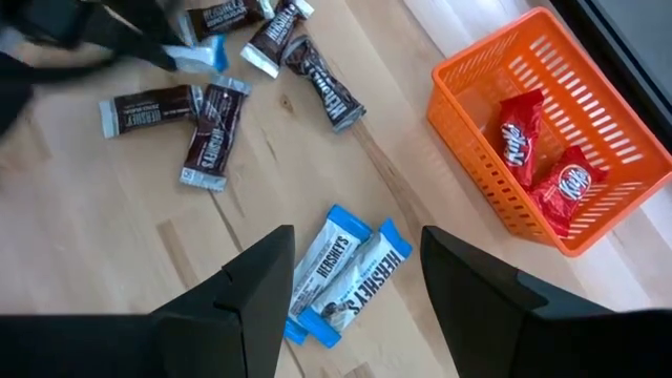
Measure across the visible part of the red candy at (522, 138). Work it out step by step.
Real span ≈ 2.4 cm
Edges: (503, 136), (536, 140)
Span in pixels = √((536 − 503)² + (140 − 136)²) = 33 px
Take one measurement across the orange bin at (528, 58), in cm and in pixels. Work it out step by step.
Real span ≈ 15.0 cm
Edges: (470, 48), (614, 223)
Span in pixels = √((614 − 470)² + (223 − 48)²) = 227 px
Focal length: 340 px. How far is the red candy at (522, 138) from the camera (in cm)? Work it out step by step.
Distance from the camera = focal length × real span / span in pixels = 340 × 2.4 / 33 = 24.7 cm
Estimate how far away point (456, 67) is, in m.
0.24
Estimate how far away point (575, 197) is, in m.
0.24
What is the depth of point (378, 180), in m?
0.27
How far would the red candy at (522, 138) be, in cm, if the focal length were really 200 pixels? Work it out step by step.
Distance from the camera = focal length × real span / span in pixels = 200 × 2.4 / 33 = 14.5 cm
